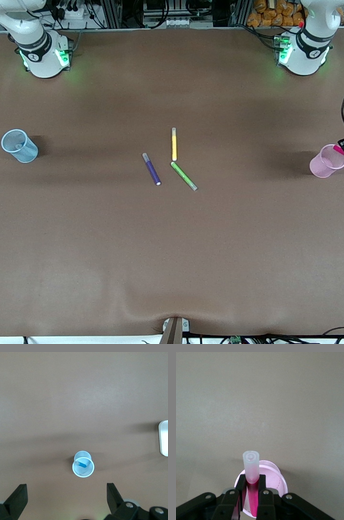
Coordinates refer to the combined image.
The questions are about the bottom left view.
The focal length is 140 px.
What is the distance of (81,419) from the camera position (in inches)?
24.41

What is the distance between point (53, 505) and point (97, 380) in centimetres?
64.4

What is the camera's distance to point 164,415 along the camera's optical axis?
63.0cm

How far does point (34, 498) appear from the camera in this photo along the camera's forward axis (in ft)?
2.219

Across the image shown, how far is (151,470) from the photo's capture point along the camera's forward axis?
67.2 cm

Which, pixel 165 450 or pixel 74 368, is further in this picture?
pixel 165 450

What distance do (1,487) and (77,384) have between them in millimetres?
629

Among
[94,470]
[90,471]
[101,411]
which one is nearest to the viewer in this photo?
[90,471]

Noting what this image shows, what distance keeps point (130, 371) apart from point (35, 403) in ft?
1.447

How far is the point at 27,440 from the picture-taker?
62.7 cm

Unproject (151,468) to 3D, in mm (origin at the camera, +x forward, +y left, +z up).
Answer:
(670, -325, -157)

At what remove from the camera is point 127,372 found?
595 mm

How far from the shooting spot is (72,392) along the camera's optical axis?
1.967 ft

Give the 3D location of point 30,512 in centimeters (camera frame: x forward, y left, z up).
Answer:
(68.9, 28.0, -40.4)

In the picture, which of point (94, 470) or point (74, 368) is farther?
point (94, 470)

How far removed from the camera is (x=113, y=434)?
0.637 meters

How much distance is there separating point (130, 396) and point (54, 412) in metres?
0.346
